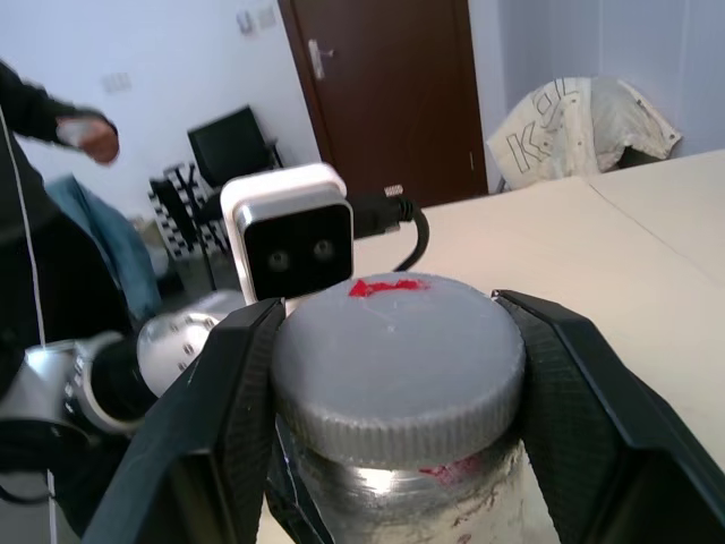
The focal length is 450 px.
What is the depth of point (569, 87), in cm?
120.2
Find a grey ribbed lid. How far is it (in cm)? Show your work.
Pixel: (399, 367)
Edges: (273, 371), (522, 371)
Size in pixels = 522 − 273 = 249 px
Actual size ≈ 4.5 cm
Distance = focal length × actual size / size in pixels = 450 × 4.5 / 249 = 8.1 cm
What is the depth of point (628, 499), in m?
0.062
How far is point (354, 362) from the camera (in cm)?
8.1
